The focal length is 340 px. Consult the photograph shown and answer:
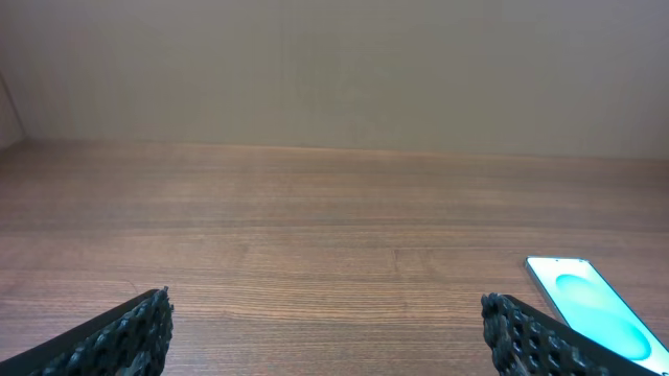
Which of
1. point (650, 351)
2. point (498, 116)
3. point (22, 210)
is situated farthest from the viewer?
point (498, 116)

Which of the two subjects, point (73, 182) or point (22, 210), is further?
point (73, 182)

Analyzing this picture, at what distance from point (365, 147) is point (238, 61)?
26.4 centimetres

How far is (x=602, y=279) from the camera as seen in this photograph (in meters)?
0.346

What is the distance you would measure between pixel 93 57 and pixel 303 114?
35.7 cm

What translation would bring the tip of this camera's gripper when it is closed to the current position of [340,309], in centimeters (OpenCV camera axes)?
(0.6, 7.6, 21.5)

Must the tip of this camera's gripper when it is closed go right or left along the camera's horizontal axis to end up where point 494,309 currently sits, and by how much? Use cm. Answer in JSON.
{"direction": "right", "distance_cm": 4.7}

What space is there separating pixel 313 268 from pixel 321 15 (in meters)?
0.391

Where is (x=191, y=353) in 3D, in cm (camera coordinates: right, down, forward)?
(-11.3, 13.0, 26.6)

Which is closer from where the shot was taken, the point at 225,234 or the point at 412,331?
the point at 412,331

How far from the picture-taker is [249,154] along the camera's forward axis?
0.600 m

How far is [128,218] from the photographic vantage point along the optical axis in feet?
1.374

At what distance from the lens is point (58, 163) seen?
541 millimetres

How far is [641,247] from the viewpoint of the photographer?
0.407m

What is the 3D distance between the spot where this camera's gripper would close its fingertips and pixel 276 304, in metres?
0.234

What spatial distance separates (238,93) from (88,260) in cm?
34.6

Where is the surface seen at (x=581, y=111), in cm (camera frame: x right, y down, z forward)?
(43.9, -13.9, 59.7)

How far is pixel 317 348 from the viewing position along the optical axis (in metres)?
0.275

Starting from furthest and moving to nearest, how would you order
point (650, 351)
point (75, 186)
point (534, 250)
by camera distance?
point (75, 186) → point (534, 250) → point (650, 351)

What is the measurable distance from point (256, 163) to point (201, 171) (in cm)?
8.8

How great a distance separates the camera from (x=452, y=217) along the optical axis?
1.469 ft

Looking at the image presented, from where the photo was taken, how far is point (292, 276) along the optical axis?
345mm

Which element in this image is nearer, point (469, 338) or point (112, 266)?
point (469, 338)

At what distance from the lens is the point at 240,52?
550mm

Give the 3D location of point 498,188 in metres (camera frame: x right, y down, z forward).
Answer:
(0.252, -0.001, 0.521)

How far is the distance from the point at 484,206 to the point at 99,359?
480 mm

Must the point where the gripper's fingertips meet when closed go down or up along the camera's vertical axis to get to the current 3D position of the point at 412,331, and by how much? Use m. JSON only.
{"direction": "down", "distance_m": 0.089}
